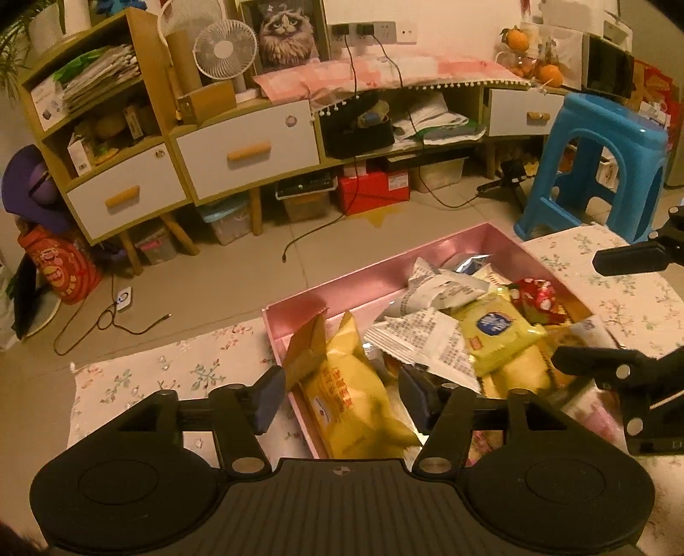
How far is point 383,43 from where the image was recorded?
0.85 metres

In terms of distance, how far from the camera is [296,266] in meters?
0.88

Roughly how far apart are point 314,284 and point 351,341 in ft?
1.99

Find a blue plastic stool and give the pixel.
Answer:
(599, 163)

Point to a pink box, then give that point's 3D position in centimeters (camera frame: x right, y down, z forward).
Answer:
(376, 274), at (3.1, -2.1, 29.9)

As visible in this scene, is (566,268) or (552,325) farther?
(566,268)

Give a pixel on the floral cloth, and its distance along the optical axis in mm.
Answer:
(171, 377), 282 mm

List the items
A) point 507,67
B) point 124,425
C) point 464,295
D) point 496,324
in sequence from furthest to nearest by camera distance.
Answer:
point 507,67, point 464,295, point 496,324, point 124,425

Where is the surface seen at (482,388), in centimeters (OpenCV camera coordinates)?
(10.3, 6.9, 21.4)

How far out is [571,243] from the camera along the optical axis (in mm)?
345

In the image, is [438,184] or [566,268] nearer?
[566,268]

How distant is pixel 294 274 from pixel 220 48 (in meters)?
0.69

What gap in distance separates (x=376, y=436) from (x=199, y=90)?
2.824ft

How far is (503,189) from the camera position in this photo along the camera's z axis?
1034 millimetres

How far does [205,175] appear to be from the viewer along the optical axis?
2.544 ft

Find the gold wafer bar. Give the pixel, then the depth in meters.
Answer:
(306, 347), 0.217 meters

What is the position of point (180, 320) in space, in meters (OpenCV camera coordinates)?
(-0.448, 0.067, 0.794)

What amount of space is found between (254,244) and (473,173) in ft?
2.77

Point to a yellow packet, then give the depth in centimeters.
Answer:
(355, 394), 19.4 centimeters

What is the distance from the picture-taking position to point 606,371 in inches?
4.03

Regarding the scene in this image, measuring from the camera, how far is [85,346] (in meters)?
0.76

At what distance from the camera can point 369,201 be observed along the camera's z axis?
98.8 centimetres
